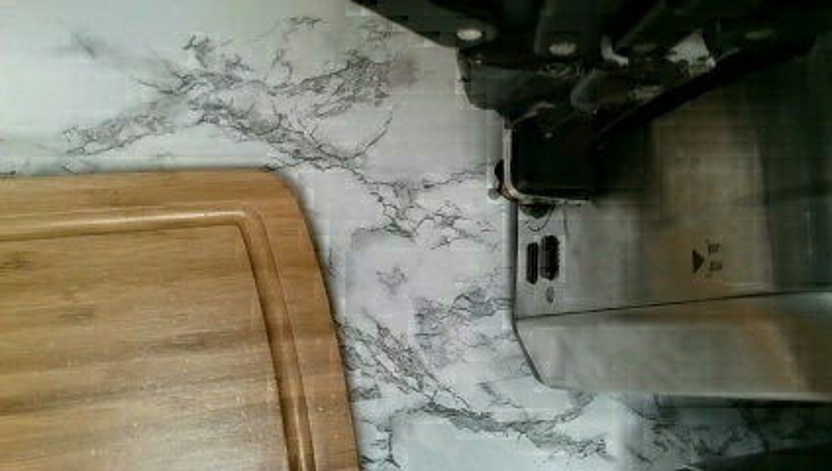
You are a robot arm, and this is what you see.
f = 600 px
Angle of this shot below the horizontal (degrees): 75
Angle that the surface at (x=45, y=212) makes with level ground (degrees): 2
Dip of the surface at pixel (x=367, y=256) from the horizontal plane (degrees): 0
